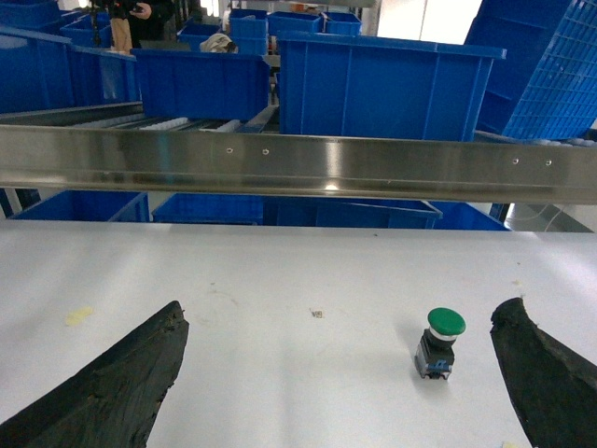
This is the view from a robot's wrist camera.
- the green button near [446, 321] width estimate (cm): 4
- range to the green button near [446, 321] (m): 0.38
